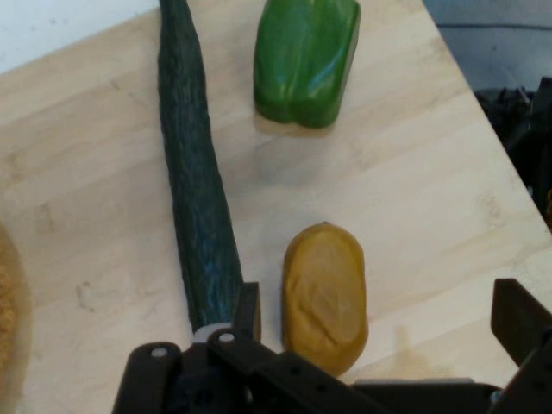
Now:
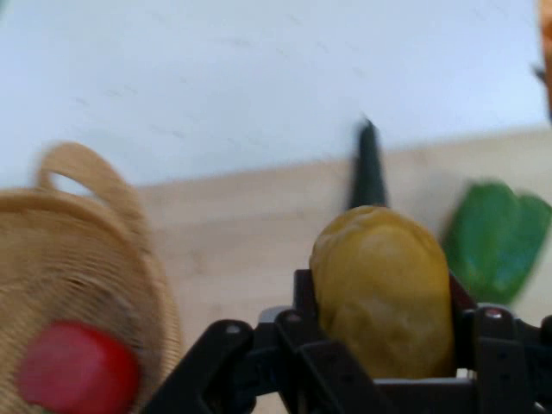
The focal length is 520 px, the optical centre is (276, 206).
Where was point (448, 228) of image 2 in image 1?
[254, 51]
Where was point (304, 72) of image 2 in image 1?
out of view
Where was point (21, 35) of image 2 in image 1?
out of view
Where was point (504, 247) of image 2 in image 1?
[313, 55]
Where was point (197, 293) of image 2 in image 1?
[22, 199]
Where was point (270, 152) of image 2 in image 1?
[68, 24]
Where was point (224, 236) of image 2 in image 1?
[36, 131]
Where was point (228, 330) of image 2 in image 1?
on the gripper
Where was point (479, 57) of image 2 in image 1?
out of view
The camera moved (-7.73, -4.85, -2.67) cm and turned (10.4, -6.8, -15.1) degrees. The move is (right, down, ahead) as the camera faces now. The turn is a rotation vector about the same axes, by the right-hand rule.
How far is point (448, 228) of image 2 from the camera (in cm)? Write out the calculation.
Same point in image 1: (254, 51)
Lens distortion: small
Without the rotation = (254, 51) rotated by (-10.4, 6.8, 15.1) degrees = (343, 156)
Disparity in x = 343 − 448 = -105 px
Pixels from centre = 343 − 276 = 67 px
Depth = (focal length × move right − pixels from centre × move ahead) / disparity = (520 × (-7.73) − 67 × (-2.67)) / (-105) = (-4019.6 − (-178.89)) / (-105) = -3840.71 / (-105) = 36.6 cm
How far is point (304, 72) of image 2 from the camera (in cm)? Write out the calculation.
Same point in image 1: out of view, so can't triangulate
Estimated depth ≈ 53.1 cm
